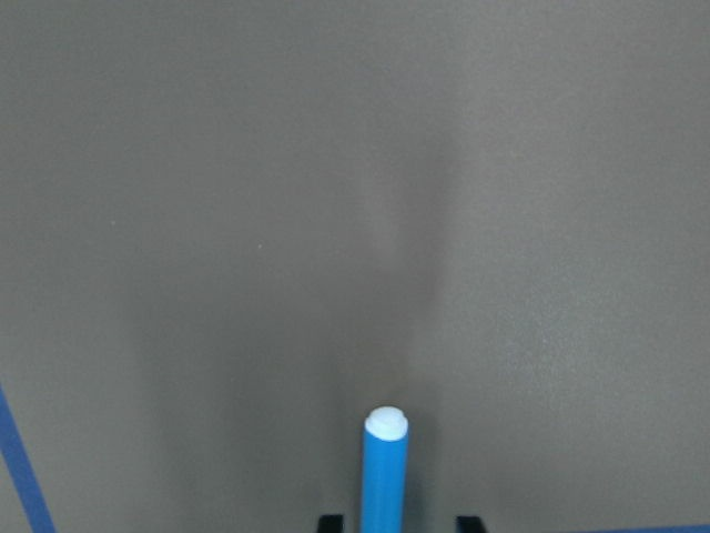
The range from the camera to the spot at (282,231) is 7.4 inches.
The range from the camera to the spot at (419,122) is 6.9 inches.
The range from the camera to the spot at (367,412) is 8.3 inches.
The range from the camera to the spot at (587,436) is 8.3 inches.
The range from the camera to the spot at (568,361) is 7.9 inches.
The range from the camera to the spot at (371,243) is 7.4 inches.
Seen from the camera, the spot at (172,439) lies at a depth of 8.6 inches.
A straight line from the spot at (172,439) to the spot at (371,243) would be 4.7 inches long.
